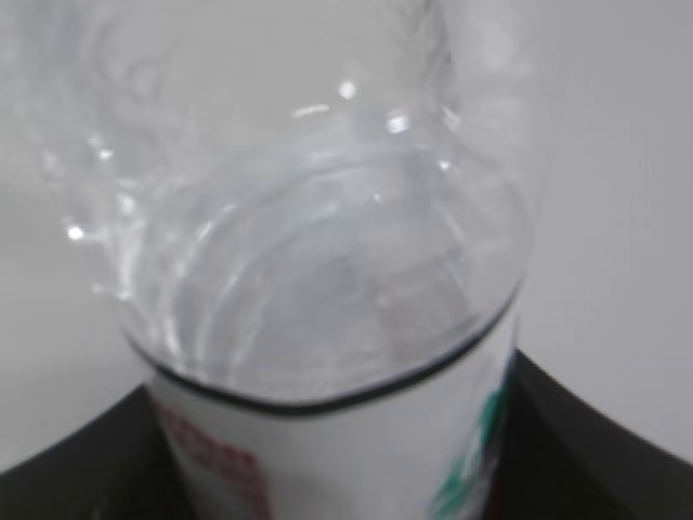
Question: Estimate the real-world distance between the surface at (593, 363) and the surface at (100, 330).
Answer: ~232 mm

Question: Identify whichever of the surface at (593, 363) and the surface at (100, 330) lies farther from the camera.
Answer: the surface at (593, 363)

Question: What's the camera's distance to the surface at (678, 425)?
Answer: ~256 mm

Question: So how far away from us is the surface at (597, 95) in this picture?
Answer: ~297 mm

